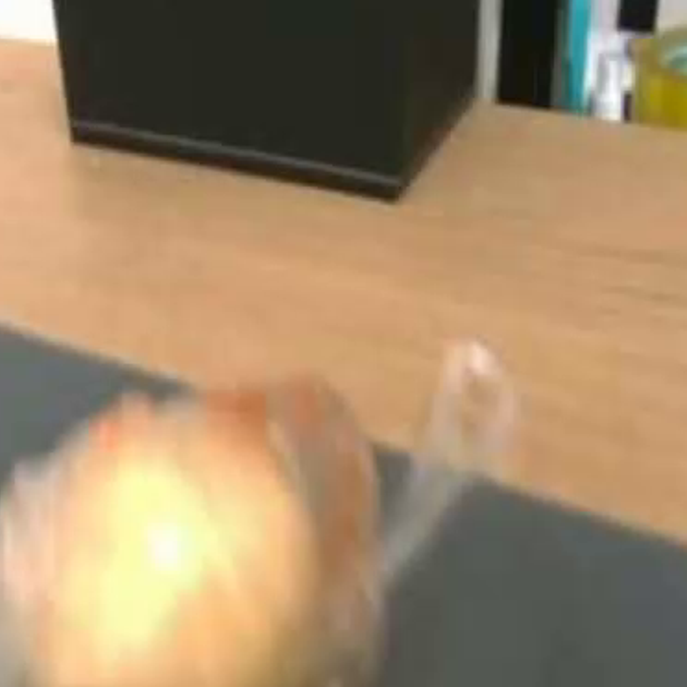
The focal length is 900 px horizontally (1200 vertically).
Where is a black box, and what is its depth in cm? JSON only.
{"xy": [268, 17], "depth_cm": 41.9}
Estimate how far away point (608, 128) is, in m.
0.460
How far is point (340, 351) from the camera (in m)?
0.338
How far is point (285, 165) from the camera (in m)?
0.443
